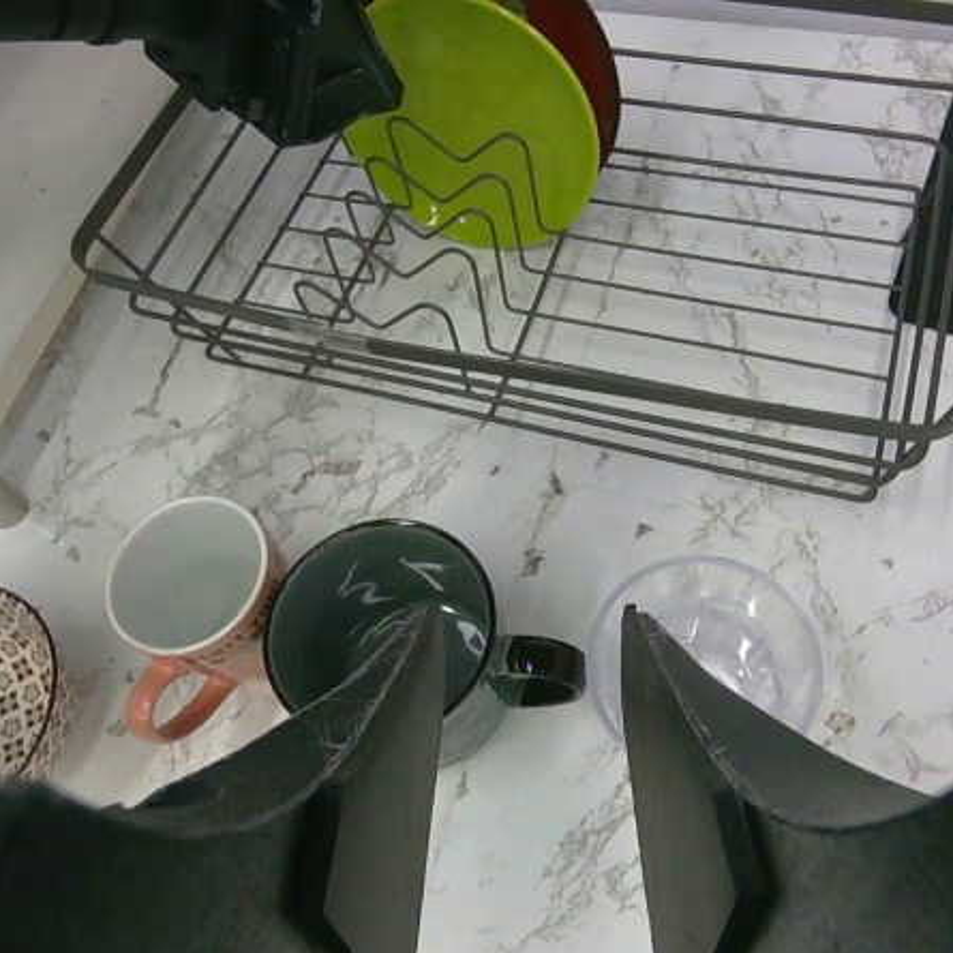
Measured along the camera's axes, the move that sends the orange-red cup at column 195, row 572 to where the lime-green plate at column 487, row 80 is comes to 0.123 m right, 0.244 m up and 0.056 m forward.
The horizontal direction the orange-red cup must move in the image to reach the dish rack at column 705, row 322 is right.
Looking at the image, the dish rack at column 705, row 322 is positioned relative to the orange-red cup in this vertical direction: up.
